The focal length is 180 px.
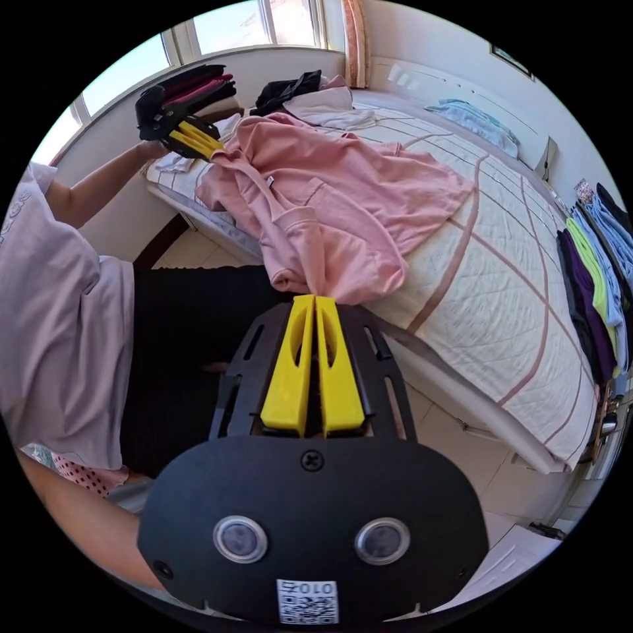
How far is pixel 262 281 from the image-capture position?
0.244 metres

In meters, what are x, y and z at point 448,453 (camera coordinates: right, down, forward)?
(0.602, 0.599, 0.589)

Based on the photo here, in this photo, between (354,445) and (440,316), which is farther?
(440,316)

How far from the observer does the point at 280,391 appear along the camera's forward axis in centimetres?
6.8

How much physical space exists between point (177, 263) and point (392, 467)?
4.965 ft

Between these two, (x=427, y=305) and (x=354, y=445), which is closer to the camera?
(x=354, y=445)

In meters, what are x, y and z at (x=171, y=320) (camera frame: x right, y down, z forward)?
(-0.211, -0.004, 0.219)

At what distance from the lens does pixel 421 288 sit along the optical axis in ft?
0.633

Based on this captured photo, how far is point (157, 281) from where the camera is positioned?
8.76 inches

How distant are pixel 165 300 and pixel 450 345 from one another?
0.395 metres

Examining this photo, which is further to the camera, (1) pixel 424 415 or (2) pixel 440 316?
(1) pixel 424 415

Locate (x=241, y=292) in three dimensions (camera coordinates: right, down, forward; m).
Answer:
(-0.104, -0.042, 0.240)

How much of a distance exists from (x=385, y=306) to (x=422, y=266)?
0.222 feet

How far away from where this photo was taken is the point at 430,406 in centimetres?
66.3

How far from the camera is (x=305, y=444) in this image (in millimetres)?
49

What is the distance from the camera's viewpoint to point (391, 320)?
22.8cm

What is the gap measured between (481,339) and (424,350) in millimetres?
80

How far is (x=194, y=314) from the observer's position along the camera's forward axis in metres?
0.229

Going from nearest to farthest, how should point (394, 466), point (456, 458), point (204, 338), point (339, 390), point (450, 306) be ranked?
point (394, 466) → point (339, 390) → point (450, 306) → point (204, 338) → point (456, 458)

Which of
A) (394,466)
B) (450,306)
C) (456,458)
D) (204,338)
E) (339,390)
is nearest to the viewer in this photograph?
(394,466)

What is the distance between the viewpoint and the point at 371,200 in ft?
0.699

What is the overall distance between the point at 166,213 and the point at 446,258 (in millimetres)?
1564

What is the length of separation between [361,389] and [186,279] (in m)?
0.291
